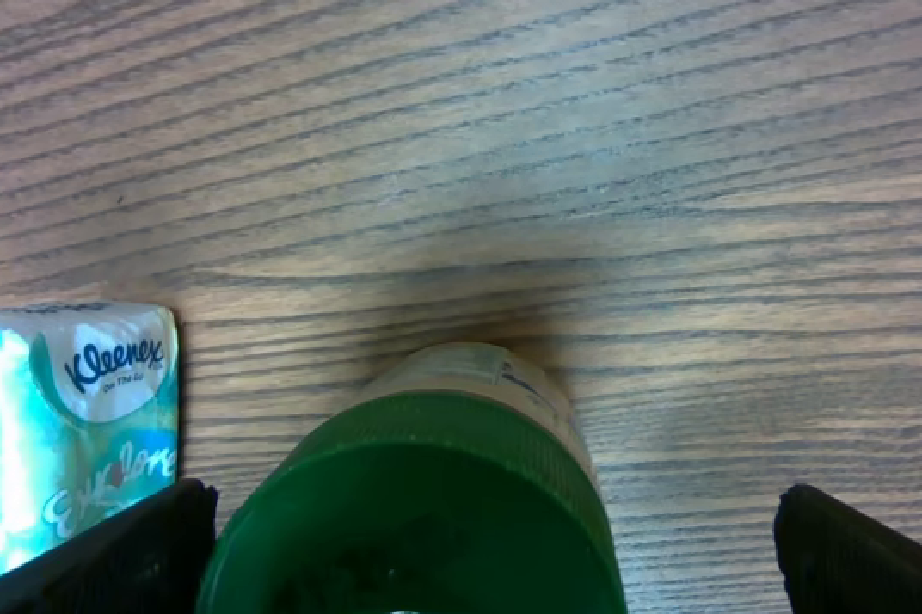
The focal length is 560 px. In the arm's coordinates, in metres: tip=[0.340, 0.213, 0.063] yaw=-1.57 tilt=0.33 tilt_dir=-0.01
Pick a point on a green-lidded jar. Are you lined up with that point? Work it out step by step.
Green-lidded jar: pixel (415, 515)
Where the gripper would land: (507, 511)
Error right in the picture ~ -0.012 m
Error up in the picture ~ 0.011 m
Picture right, in the arm's axes = (cos(yaw), sin(yaw)) = (cos(-1.57), sin(-1.57)) = (0.001, -1.000)
Picture up, in the arm's axes = (-sin(yaw), cos(yaw)) = (1.000, 0.001)
Move = error right * picture right + error up * picture up = -0.012 * (0.001, -1.000) + 0.011 * (1.000, 0.001) = (0.011, 0.012) m
Goal = tip + move = (0.340, 0.213) + (0.011, 0.012) = (0.351, 0.225) m
Distance to move = sqrt(0.011**2 + 0.012**2) = 0.016 m
Lined up (within 0.02 m)? 0.016 < 0.02, so yes
